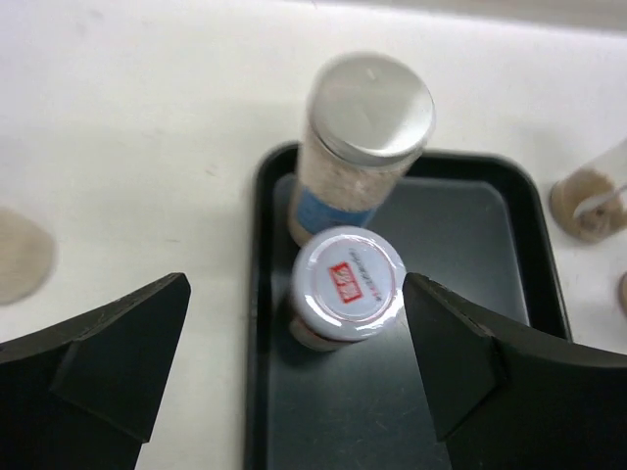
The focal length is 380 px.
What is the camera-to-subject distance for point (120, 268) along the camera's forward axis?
282 mm

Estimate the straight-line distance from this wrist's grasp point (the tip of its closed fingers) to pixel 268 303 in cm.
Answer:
14.1

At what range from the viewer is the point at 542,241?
12.21 inches

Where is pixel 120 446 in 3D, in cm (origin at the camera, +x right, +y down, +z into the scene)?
(-4.9, 5.5, 10.0)

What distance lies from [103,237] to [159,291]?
19.5cm

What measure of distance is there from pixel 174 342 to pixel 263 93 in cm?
27.3

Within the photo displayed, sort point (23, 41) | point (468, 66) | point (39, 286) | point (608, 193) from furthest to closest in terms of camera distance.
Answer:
point (468, 66)
point (23, 41)
point (608, 193)
point (39, 286)

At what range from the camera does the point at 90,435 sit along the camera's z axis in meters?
0.086

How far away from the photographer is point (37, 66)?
0.331m

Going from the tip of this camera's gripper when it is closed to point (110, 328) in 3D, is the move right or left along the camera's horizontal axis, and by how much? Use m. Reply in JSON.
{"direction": "left", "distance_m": 0.044}

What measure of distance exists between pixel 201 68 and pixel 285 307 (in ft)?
0.771

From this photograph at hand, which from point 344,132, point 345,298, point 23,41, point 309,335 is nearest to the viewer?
point 344,132

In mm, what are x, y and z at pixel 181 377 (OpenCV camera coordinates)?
(-86, 95, 263)

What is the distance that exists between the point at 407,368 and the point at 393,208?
131 millimetres

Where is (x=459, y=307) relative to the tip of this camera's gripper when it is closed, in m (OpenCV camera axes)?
(0.046, 0.002, -0.047)

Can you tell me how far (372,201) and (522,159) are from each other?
23.7 centimetres

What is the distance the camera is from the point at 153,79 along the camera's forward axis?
13.41 inches

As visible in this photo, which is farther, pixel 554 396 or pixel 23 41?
pixel 23 41

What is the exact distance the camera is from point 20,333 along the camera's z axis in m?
0.259

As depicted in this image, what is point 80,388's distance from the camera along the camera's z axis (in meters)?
0.083

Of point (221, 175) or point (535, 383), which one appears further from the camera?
point (221, 175)

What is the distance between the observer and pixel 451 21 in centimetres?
41.5

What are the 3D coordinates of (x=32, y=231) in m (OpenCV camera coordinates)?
(-0.199, -0.007, 0.275)

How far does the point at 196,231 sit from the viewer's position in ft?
0.980

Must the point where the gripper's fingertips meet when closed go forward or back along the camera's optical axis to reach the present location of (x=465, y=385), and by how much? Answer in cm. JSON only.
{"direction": "back", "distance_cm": 5.9}

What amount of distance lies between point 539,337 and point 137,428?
0.108m
